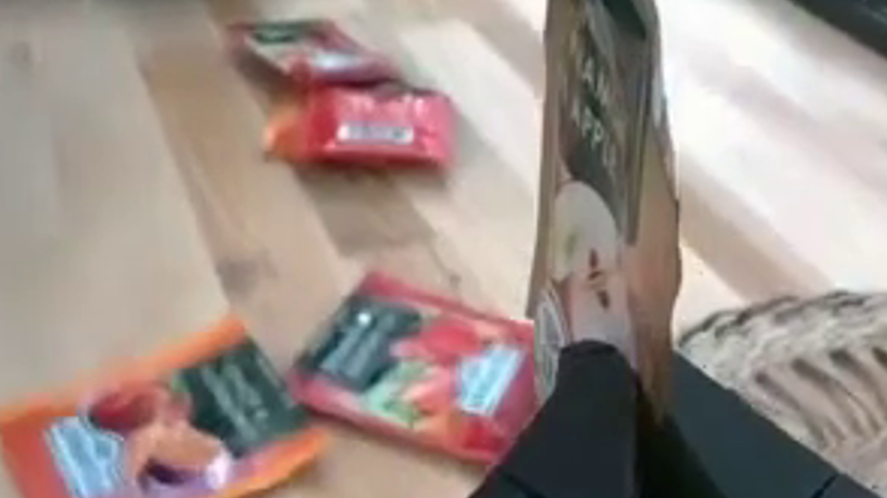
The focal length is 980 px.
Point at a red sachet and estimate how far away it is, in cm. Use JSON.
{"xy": [348, 125], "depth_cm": 41.2}
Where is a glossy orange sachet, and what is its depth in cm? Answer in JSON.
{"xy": [176, 436], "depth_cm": 27.6}
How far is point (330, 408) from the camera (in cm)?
29.4
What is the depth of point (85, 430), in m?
0.273
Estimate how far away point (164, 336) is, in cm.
31.2
